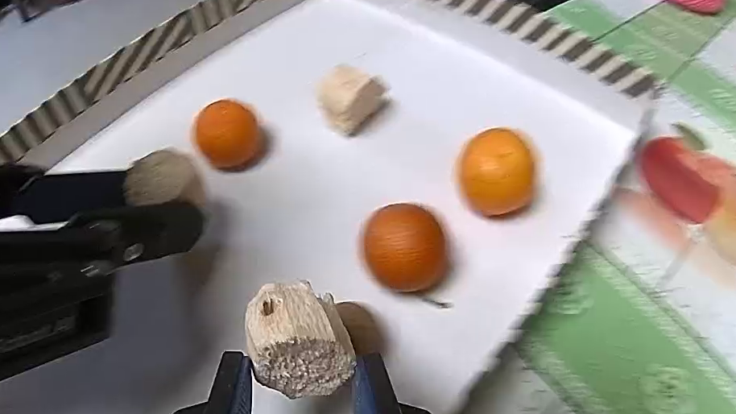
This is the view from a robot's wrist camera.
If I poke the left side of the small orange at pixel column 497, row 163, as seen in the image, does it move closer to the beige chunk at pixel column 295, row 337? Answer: no
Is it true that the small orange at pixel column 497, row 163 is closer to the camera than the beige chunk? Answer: no
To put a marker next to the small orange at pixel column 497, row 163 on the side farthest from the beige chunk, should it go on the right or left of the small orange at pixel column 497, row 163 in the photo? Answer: right
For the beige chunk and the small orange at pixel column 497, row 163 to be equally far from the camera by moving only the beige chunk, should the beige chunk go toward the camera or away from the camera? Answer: away from the camera
